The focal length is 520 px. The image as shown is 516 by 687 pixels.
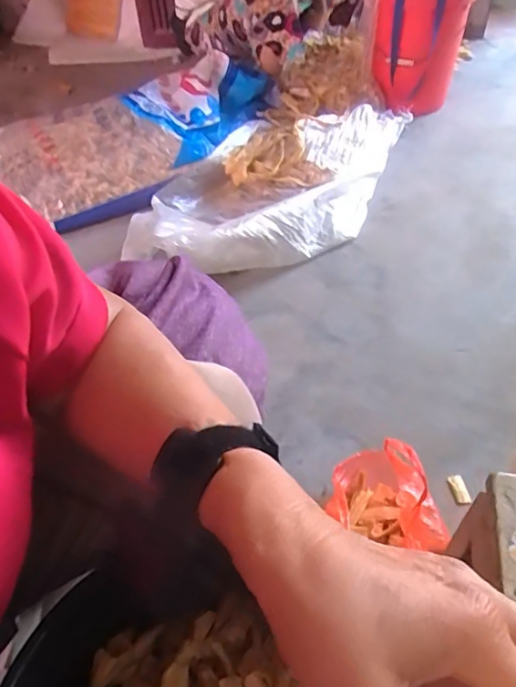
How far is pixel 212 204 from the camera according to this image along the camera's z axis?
1.21 m

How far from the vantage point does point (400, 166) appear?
1320mm

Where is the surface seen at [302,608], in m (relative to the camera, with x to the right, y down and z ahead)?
(0.016, 0.097, 0.190)

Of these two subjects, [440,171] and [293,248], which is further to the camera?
[440,171]

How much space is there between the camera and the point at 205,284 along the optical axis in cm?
82.8

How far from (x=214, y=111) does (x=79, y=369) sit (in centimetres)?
113.4

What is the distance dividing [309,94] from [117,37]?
38.00 inches

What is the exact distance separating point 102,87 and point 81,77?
0.09 m

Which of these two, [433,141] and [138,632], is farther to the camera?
[433,141]

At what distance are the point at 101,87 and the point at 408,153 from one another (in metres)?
1.30

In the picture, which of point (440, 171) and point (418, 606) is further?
point (440, 171)

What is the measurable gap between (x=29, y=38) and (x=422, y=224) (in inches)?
73.14

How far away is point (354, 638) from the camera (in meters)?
0.18

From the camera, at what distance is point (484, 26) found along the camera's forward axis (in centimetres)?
177.4

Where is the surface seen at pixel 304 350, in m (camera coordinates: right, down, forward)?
(0.084, 0.012, 0.945)

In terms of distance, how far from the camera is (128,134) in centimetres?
121.1

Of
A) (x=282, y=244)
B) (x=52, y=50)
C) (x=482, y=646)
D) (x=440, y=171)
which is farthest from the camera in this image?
(x=52, y=50)

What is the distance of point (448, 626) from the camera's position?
0.18 meters

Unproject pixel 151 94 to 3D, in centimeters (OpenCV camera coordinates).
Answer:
(-25.8, -60.6, 126.3)

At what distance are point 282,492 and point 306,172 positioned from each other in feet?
3.52

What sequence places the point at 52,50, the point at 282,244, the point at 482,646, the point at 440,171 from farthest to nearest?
the point at 52,50 → the point at 440,171 → the point at 282,244 → the point at 482,646

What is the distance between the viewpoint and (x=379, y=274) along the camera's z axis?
1.06m

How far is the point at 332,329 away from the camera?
962 millimetres
